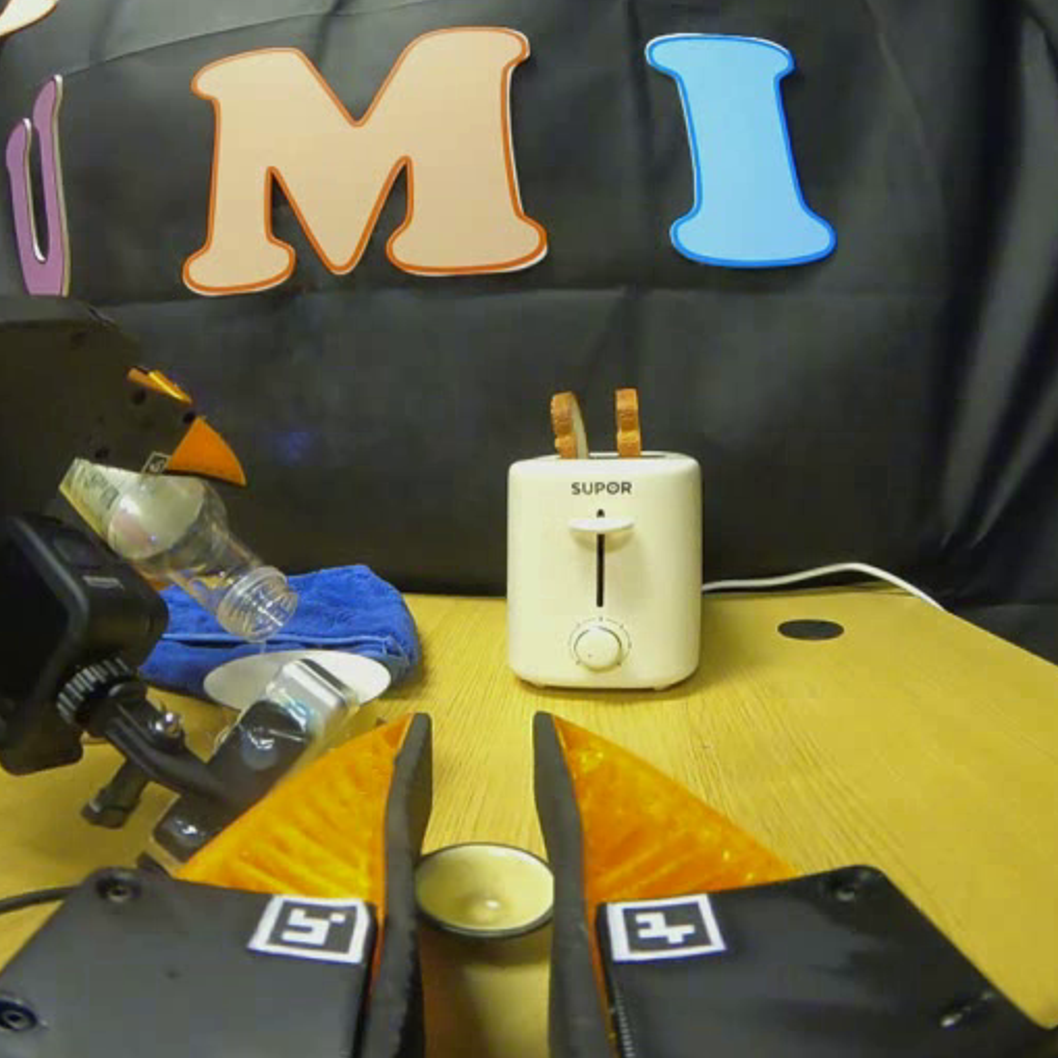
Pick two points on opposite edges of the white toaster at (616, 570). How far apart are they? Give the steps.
Physical size: about 12.6 cm
Edge pixels: (508, 570), (699, 570)
Size in pixels = 699 - 508 = 191 px
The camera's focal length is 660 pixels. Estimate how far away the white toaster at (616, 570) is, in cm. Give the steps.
Depth = focal length * physical size / size in pixels = 660 * 12.6 / 191 = 43.5 cm
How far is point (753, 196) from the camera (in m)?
0.590
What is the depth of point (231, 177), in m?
0.640
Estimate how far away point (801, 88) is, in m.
0.577
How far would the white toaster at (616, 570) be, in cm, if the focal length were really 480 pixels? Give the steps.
Depth = focal length * physical size / size in pixels = 480 * 12.6 / 191 = 31.7 cm
